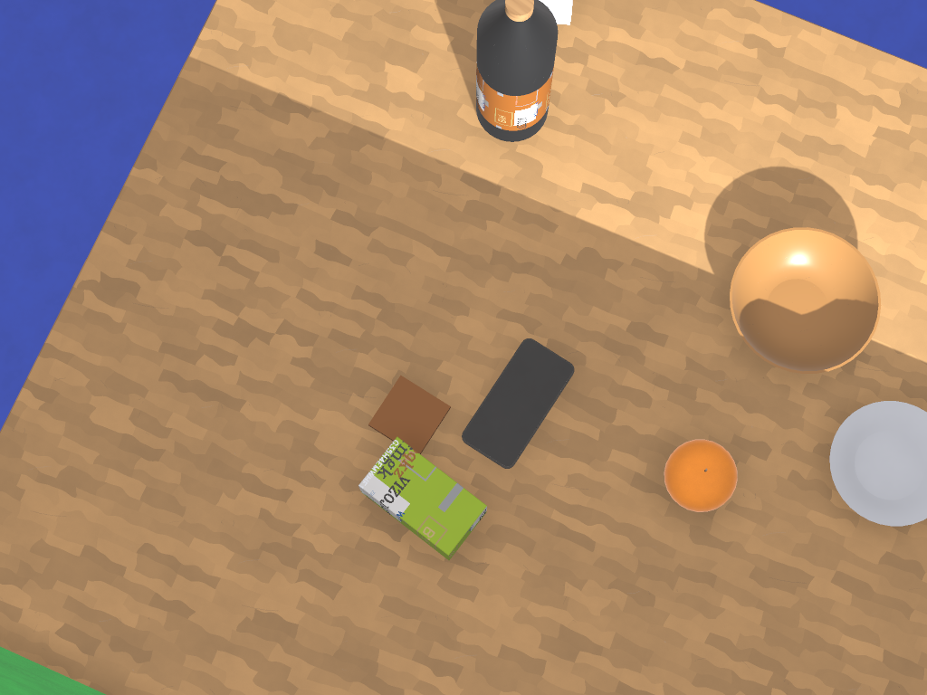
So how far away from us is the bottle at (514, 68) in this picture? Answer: The camera is separated from the bottle at (514, 68) by 1.83 m.
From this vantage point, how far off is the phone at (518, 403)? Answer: The camera is separated from the phone at (518, 403) by 1.98 m.
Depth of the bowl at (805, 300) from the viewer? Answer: From the viewpoint of this photo, the bowl at (805, 300) is 2.01 m away.
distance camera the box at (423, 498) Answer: The box at (423, 498) appears at a camera distance of 1.90 m.
